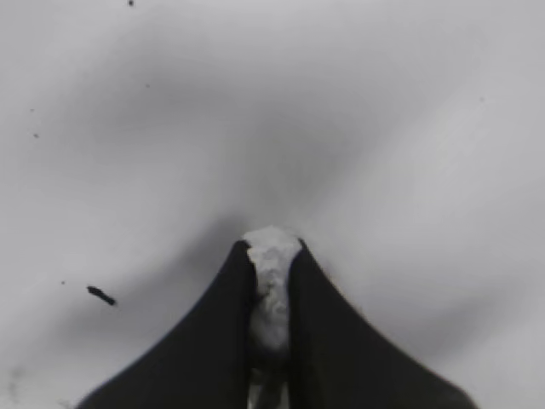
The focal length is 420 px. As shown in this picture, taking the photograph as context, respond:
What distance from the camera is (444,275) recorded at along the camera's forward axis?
12.6 centimetres

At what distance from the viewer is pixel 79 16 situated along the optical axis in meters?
0.102

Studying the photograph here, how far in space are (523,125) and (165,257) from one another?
105 millimetres

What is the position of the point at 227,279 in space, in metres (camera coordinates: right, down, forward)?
(-0.011, 0.021, 0.096)

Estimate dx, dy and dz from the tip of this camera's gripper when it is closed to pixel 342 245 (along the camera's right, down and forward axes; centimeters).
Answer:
(2.1, -0.9, 0.1)

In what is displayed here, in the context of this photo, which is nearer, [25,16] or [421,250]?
[25,16]

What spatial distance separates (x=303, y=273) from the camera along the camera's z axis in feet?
0.320

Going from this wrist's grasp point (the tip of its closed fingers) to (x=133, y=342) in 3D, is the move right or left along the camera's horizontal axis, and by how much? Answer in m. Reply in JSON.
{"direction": "left", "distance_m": 0.044}

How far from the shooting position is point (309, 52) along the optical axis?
106 mm

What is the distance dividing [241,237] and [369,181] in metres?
0.040

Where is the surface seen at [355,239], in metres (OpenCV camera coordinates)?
(0.024, 0.015, 0.122)

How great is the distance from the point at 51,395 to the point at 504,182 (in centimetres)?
15.7

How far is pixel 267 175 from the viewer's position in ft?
0.379

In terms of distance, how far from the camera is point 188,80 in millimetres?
106

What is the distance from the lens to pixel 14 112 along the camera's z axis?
10.7cm

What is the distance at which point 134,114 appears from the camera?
0.108 meters

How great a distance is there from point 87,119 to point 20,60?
0.020 meters

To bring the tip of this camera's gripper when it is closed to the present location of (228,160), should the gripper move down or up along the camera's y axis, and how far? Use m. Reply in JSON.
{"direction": "up", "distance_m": 0.033}

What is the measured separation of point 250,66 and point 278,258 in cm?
4.9

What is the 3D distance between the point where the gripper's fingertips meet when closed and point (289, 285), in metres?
0.026

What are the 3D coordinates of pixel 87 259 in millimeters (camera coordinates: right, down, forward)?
(-55, 21, 123)

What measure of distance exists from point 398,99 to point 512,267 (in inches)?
2.47

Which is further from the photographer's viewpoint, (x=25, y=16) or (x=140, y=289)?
(x=140, y=289)

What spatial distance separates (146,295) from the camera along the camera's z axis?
0.420 ft
